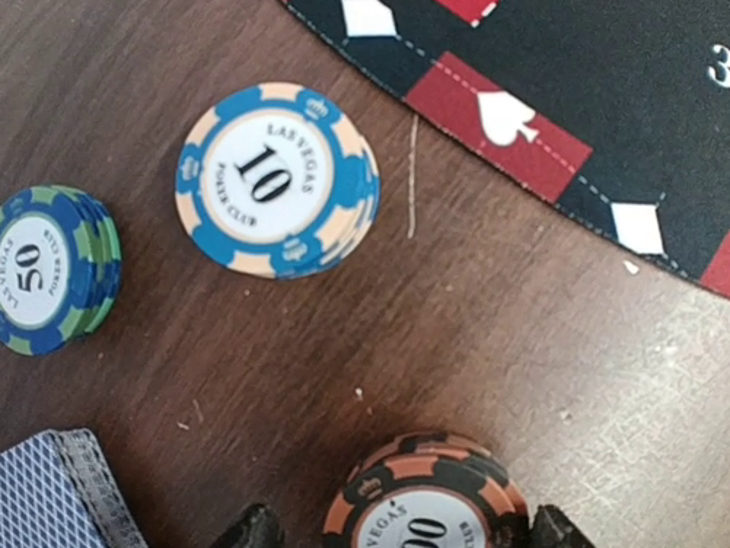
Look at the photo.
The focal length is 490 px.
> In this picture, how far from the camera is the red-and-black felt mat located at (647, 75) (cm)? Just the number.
10.6
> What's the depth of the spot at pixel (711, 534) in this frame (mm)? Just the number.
100
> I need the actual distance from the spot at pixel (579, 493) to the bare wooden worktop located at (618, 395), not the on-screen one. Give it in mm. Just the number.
26
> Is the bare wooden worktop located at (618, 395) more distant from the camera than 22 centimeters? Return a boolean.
false
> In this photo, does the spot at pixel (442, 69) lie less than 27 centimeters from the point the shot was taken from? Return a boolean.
true
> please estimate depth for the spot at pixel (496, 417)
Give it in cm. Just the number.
10.7
